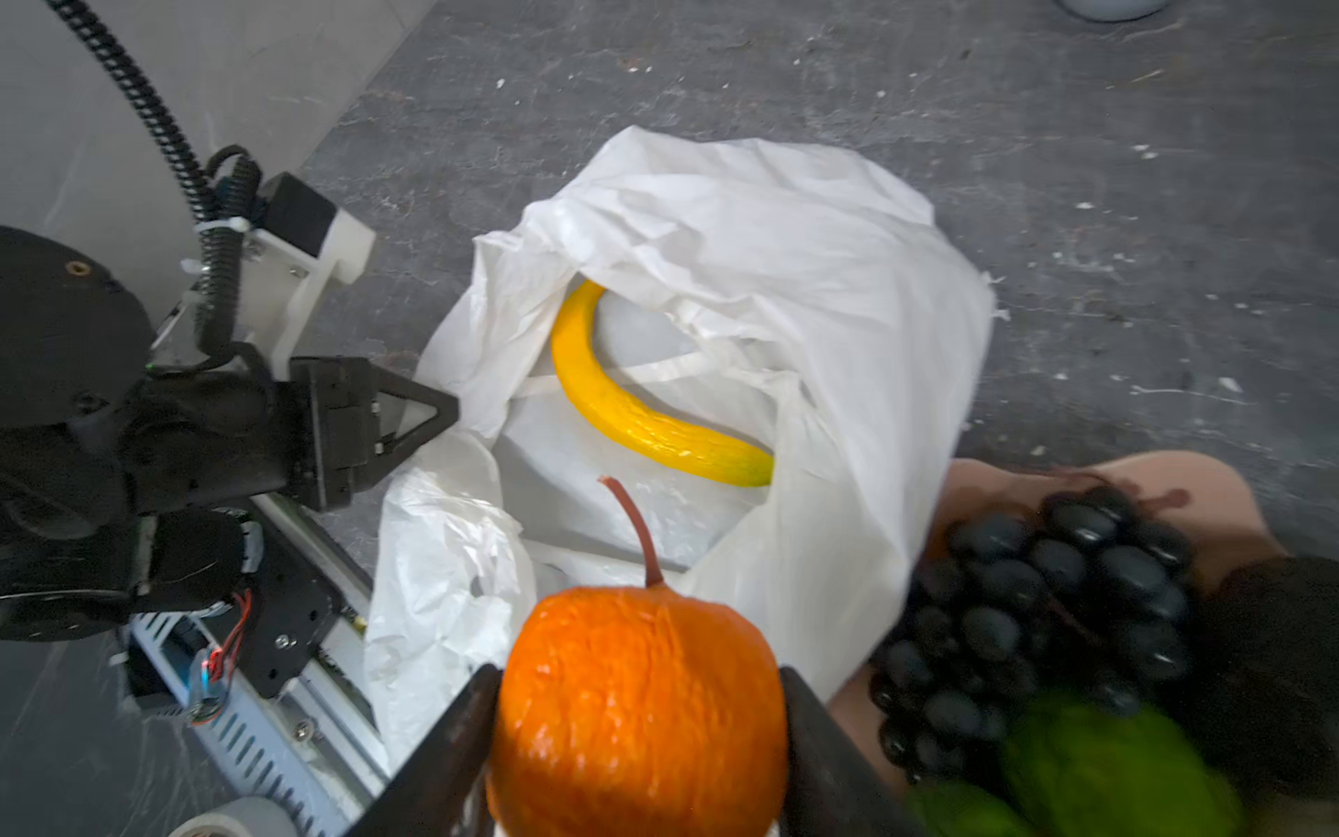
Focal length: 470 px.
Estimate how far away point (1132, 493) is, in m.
0.200
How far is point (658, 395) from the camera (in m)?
0.313
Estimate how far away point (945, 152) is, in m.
0.329
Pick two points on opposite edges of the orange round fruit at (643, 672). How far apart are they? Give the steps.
Physical size ≈ 4.6 cm
Opposite edges: (504, 672), (778, 672)
Size in pixels = 778 - 504 = 274 px
